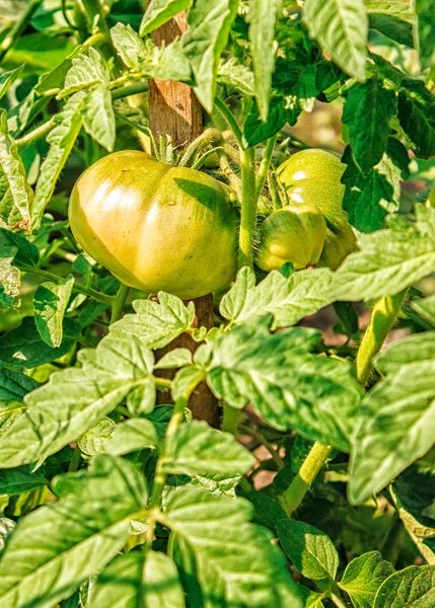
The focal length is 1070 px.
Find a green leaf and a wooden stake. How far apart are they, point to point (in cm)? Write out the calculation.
Green leaf: pixel (284, 380), depth ≈ 43.4 cm
Wooden stake: pixel (183, 129), depth ≈ 62.3 cm
Difference across the image ≈ 14.1 cm
Depth difference = 62.3 - 43.4 = 18.9 cm
Distance = √(difference across the image² + depth difference²) = √(14.1² + 18.9²) = 23.6 cm
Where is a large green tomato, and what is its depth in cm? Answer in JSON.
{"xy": [156, 225], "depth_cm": 55.7}
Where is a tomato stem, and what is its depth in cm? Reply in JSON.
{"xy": [361, 375], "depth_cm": 58.1}
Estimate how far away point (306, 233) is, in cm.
56.2
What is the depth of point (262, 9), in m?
0.441
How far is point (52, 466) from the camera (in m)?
0.636
